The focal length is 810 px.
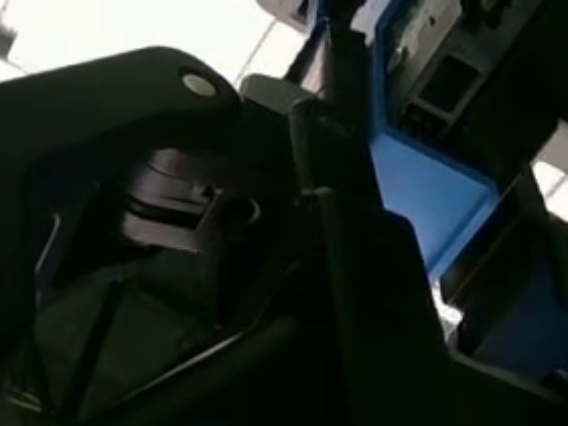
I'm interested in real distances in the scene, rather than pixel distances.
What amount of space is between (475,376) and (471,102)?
0.044 metres

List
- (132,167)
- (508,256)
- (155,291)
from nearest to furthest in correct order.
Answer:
(132,167)
(508,256)
(155,291)

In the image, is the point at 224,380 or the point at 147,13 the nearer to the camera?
the point at 224,380

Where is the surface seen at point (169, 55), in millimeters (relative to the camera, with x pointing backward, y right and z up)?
(-110, -15, 21)

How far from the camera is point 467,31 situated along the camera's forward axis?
0.113 m

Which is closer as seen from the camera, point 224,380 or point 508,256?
point 224,380

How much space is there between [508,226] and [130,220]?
2.38 inches

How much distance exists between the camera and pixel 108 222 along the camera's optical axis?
103 millimetres

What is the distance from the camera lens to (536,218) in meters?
0.124

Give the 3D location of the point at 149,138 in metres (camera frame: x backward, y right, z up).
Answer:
(-0.098, -0.016, 0.009)

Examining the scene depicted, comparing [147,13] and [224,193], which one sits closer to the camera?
[224,193]

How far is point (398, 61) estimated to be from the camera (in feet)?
0.422

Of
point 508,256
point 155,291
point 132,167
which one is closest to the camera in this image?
point 132,167

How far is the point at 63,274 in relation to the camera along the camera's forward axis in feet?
0.325

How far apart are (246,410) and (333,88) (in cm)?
6.4

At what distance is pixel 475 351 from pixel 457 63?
0.044 meters

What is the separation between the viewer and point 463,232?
12.2cm

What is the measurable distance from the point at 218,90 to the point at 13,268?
46 mm

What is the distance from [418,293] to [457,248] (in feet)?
0.129

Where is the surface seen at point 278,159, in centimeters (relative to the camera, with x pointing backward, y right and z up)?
(-11.0, -0.1, 0.7)

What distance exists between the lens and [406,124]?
0.390 feet

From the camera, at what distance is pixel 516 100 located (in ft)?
0.369

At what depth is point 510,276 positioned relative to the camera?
123mm
